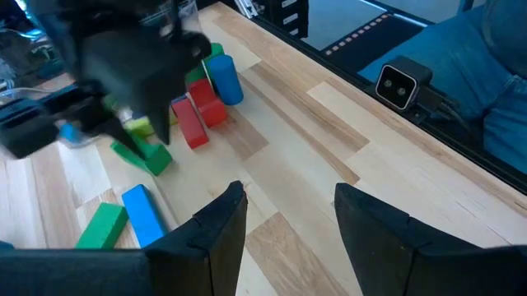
If someone said the camera shows the blue cylinder near [220, 64] on the gripper's right, would you agree or disagree?
A. agree B. disagree
B
If the blue cylinder near [220, 64] stays put and the green block near [100, 237] is nudged sideways toward it, is the green block near [100, 237] nudged left or right?
A. right B. left
A
If this photo were rotated a quarter turn clockwise, which part would the green block near [100, 237] end up in, top or bottom?
A. top B. bottom
A
Scanning the photo bottom row first and moving up, which gets encountered later, the blue cylinder near [220, 64] or the green block near [100, 237]?
A. the green block B. the blue cylinder
B
